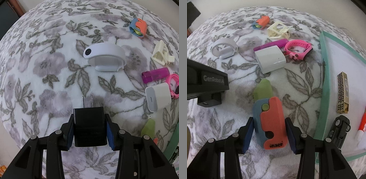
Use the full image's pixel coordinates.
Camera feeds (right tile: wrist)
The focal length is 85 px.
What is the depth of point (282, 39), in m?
0.157
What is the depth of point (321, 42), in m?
0.152
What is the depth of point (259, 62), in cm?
12.9
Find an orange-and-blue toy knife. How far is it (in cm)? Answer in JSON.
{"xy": [270, 124], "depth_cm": 9.7}
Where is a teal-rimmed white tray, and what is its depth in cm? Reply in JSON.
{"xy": [324, 71], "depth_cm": 12.9}
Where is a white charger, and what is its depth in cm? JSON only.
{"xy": [270, 61], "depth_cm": 12.5}
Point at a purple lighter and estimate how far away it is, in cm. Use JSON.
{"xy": [271, 44], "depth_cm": 15.5}
